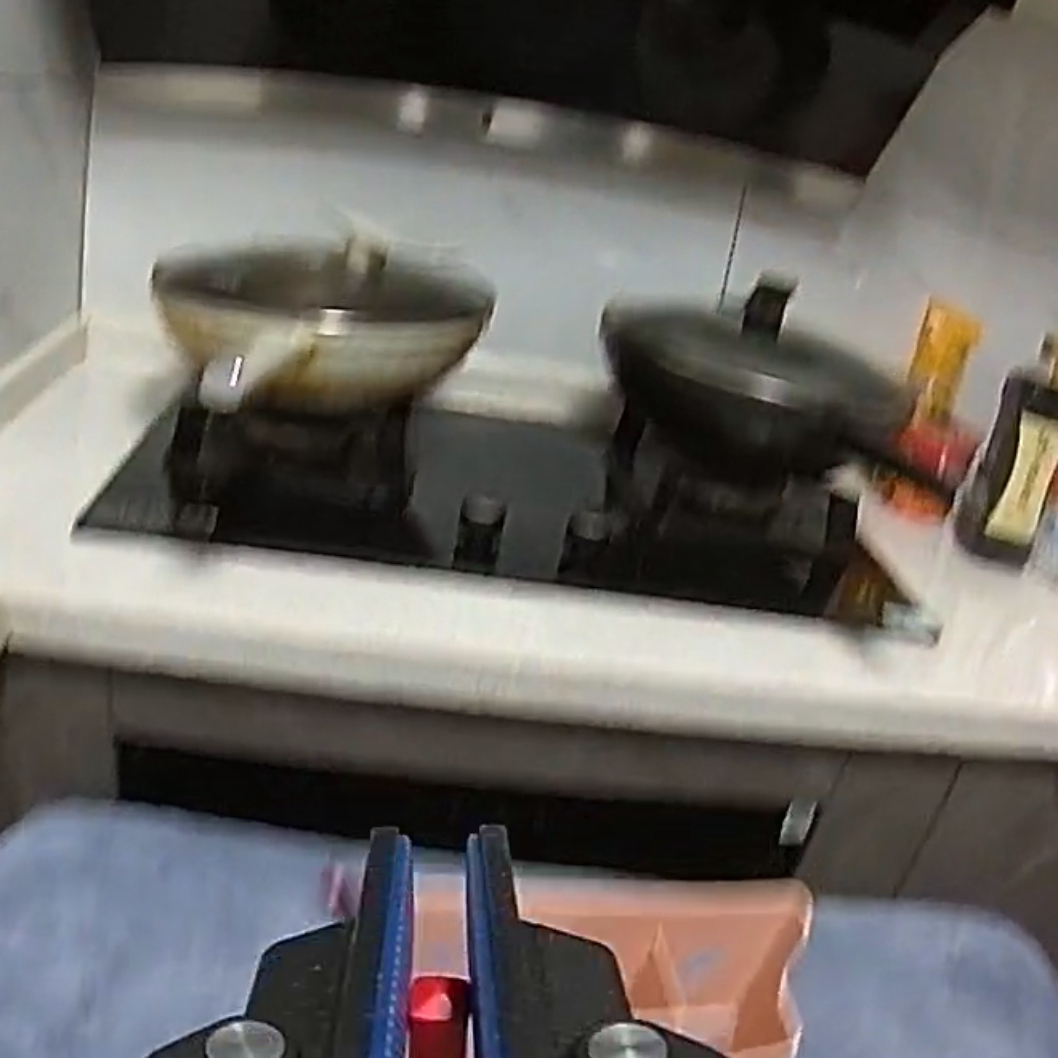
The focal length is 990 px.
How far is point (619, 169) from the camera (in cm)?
107.4
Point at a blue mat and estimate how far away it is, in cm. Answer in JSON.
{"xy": [116, 906], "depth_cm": 50.9}
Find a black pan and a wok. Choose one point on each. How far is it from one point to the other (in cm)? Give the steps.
Black pan: pixel (741, 377), depth ≈ 79.9 cm
Wok: pixel (324, 329), depth ≈ 76.8 cm
Offset across the image ≈ 35.0 cm
Depth offset = 79.9 - 76.8 = 3.1 cm
Distance = sqrt(offset across the image^2 + depth offset^2) = sqrt(35.0^2 + 3.1^2) = 35.1 cm
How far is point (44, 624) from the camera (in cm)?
67.8
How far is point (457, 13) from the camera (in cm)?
87.9
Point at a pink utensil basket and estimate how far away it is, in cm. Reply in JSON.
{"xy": [693, 954], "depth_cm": 40.1}
